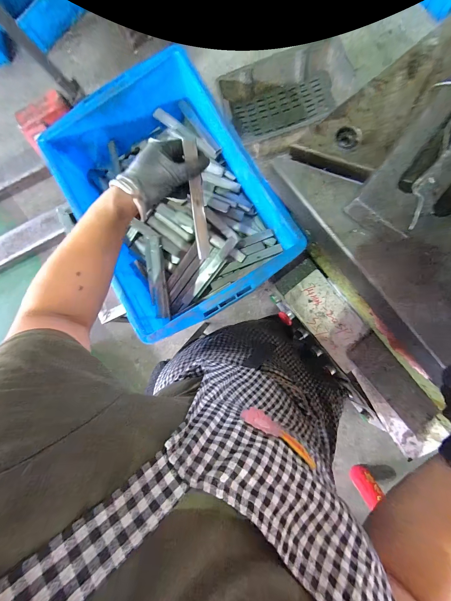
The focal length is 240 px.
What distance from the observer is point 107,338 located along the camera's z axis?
1.252m

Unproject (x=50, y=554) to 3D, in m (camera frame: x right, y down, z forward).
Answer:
(-0.076, 0.110, 0.105)

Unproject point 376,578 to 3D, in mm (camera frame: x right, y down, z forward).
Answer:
(105, 194, 169)

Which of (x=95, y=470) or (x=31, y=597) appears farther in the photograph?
(x=95, y=470)

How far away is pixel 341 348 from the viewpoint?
1.612ft

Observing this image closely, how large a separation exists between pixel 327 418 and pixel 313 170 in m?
0.488

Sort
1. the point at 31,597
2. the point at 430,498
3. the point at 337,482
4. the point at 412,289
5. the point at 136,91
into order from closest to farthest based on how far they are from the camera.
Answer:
the point at 31,597
the point at 430,498
the point at 412,289
the point at 136,91
the point at 337,482

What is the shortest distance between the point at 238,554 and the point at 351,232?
37.5 cm

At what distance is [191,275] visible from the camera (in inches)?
21.41

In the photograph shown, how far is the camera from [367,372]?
485mm

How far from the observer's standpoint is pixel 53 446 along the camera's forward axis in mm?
131

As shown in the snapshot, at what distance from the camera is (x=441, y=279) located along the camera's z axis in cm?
34.6

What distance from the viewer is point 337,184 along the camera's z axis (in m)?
0.368

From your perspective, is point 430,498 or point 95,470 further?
point 430,498

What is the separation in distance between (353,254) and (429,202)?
0.108 meters

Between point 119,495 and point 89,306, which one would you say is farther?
point 89,306

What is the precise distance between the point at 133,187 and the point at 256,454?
32.5cm

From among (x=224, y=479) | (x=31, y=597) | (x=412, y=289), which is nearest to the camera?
(x=31, y=597)

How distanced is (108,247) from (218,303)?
0.200 meters

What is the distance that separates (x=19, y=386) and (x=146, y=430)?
0.096 meters

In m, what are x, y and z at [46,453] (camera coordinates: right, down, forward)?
(-0.093, 0.080, 0.126)

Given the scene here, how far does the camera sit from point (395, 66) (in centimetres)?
36.5

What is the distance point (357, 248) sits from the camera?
352 mm
